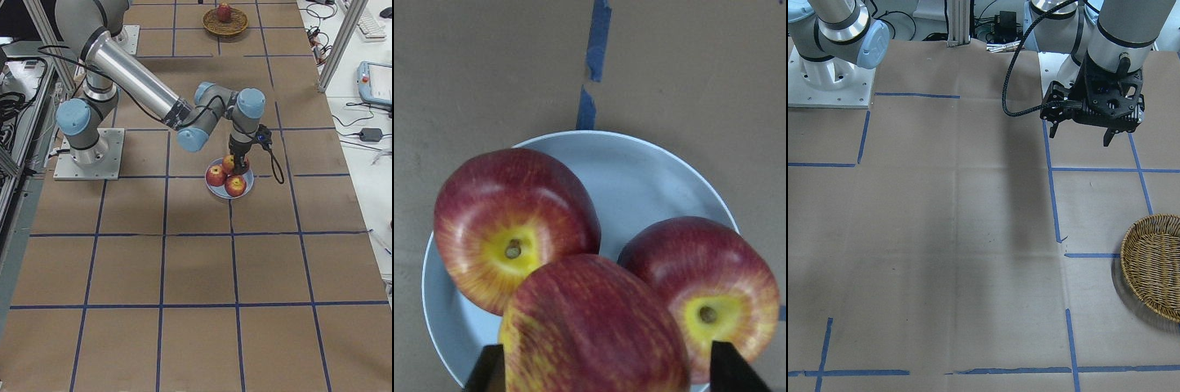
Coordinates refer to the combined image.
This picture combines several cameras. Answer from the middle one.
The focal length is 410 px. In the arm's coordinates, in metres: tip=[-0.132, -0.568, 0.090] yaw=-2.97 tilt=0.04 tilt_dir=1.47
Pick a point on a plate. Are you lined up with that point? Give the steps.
Plate: at (644, 185)
Where the gripper would land: (607, 360)
Gap right in the picture: about 0.026 m
Gap up in the picture: about 0.063 m
Picture right, in the arm's axes = (cos(yaw), sin(yaw)) = (cos(-2.97), sin(-2.97)) = (-0.985, -0.171)
Picture up, in the arm's axes = (-sin(yaw), cos(yaw)) = (0.171, -0.985)
Move = gap right * picture right + gap up * picture up = 0.026 * (-0.985, -0.171) + 0.063 * (0.171, -0.985) = (-0.015, -0.067) m
Goal = tip + move = (-0.132, -0.568) + (-0.015, -0.067) = (-0.147, -0.635) m
Distance to move = sqrt((-0.015)^2 + (-0.067)^2) = 0.069 m
Lined up (within 0.02 m)? 0.069 >= 0.02, so no
